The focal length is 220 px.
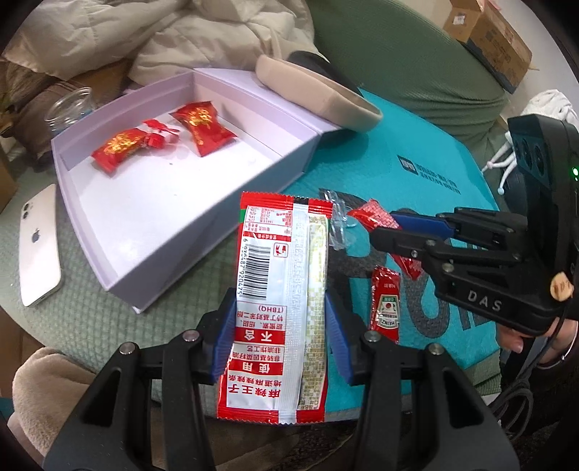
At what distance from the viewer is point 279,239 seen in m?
0.126

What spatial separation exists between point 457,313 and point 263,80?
0.399 meters

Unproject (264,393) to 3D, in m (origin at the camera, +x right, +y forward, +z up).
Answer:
(-0.009, 0.092, -0.082)

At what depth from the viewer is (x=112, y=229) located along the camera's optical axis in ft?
0.534

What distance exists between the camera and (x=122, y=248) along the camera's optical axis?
0.158 meters

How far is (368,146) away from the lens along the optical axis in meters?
0.325

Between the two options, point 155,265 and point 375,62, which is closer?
point 155,265

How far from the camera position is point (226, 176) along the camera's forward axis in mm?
223

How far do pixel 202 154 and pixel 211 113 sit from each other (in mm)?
54

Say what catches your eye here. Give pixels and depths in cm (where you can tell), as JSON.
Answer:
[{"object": "open lilac box", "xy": [152, 225], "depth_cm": 17.6}, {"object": "long red-and-white snack packet", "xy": [282, 290], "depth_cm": 11.3}, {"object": "white phone", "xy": [36, 243]}, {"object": "glass jar", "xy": [72, 109]}]

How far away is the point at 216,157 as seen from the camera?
0.765ft

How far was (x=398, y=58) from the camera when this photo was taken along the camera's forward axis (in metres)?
0.405

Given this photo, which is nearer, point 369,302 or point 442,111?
point 369,302

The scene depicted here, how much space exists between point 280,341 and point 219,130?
0.231 m

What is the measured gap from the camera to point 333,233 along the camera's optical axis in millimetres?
220

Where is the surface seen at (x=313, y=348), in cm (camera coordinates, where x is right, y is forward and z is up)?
(1.6, 10.4, -6.1)

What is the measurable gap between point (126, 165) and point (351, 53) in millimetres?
578

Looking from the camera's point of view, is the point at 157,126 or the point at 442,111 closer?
the point at 157,126
